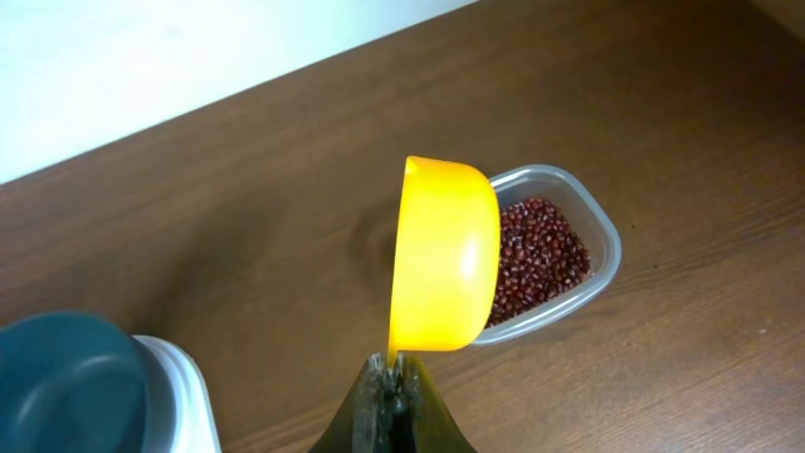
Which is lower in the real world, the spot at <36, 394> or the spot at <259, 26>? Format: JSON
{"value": "spot at <36, 394>"}
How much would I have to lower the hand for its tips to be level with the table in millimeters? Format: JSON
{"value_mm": 273}
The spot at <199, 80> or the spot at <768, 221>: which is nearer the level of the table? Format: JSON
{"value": "spot at <768, 221>"}
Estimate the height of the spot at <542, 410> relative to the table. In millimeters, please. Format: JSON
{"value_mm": 0}
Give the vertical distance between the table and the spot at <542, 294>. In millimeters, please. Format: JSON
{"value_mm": 44}
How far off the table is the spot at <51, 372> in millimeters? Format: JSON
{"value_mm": 54}
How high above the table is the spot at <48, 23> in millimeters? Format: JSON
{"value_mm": 145}
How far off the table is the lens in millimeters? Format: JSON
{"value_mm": 373}
